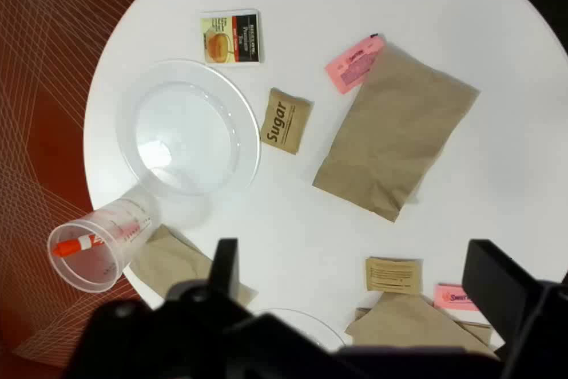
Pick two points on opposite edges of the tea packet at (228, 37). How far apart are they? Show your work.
Actual size ≈ 6.4 cm
Opposite edges: (202, 37), (259, 37)
Size in the image = 259 − 202 = 57 px
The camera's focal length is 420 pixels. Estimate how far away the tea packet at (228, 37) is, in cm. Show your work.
Depth = focal length × actual size ÷ size in the image = 420 × 6.4 ÷ 57 = 47.2 cm
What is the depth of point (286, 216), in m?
0.526
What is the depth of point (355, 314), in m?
0.565
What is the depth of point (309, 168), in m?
0.491
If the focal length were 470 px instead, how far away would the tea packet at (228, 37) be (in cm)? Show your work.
Depth = focal length × actual size ÷ size in the image = 470 × 6.4 ÷ 57 = 52.8 cm
